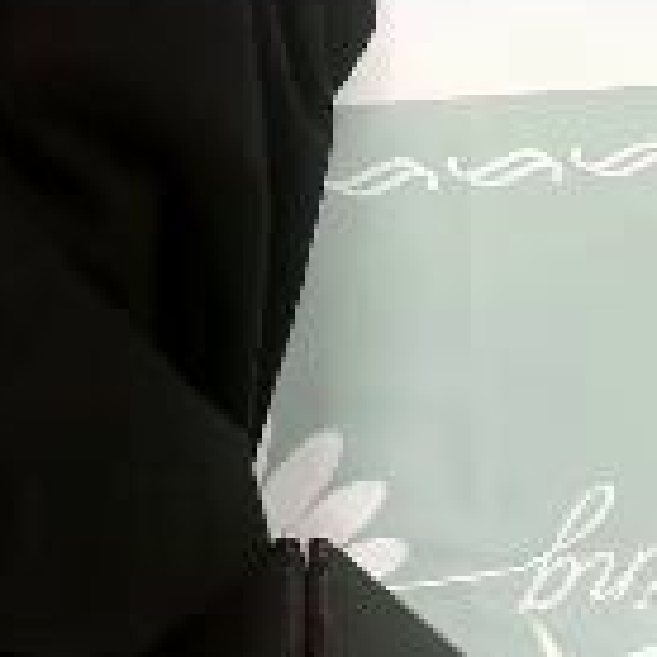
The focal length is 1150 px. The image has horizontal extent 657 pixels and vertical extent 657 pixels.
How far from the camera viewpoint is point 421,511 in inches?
12.54

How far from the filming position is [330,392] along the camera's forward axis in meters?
0.31

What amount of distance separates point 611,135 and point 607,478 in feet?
0.32

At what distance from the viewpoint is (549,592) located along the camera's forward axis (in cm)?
33.1

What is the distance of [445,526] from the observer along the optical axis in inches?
12.62

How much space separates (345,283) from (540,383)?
0.208 ft

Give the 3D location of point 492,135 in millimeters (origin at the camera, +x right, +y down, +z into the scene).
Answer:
(43, -50, 304)

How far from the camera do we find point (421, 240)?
30.5cm

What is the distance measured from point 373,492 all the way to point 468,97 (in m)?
0.11

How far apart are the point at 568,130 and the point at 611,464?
9.5cm

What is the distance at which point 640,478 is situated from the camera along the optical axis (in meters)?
0.33

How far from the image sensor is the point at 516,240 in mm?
311

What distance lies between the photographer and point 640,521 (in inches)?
13.13

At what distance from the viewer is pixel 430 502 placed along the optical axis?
319 millimetres

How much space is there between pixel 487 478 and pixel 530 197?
7.9 centimetres

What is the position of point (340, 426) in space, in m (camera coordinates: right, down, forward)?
(0.003, 0.026, 0.309)

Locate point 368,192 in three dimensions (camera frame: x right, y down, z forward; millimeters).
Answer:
(10, -35, 300)
